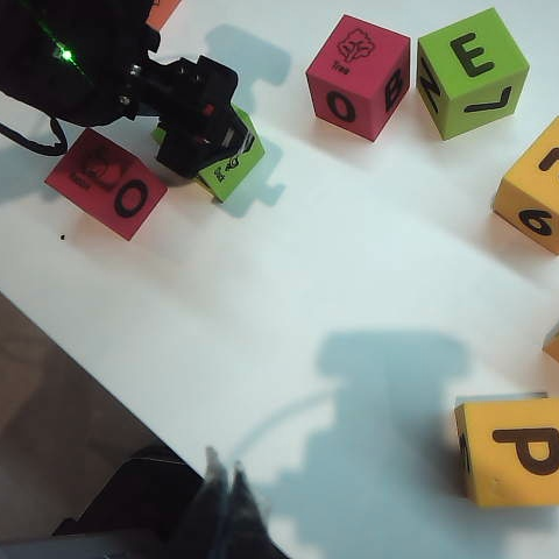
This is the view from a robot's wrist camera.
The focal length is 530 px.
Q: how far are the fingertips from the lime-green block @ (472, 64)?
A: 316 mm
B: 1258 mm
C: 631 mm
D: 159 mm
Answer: A: 316 mm
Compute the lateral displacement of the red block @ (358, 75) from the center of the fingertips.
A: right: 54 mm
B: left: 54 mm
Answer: A: right: 54 mm
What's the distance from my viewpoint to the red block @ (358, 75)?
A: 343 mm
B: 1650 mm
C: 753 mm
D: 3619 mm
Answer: A: 343 mm
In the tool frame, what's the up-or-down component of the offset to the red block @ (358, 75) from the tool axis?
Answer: Up: 14 mm.
